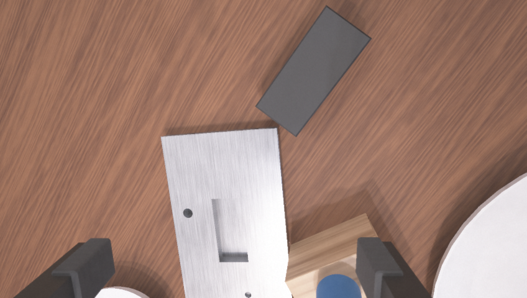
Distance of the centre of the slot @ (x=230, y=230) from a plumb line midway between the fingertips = 7.7 cm
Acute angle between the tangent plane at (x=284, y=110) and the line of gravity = 90 degrees
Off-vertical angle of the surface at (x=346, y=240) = 0 degrees
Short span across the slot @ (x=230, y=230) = 2.8 cm
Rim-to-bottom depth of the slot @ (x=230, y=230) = 1.0 cm
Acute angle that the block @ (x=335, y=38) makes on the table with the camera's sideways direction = 54 degrees
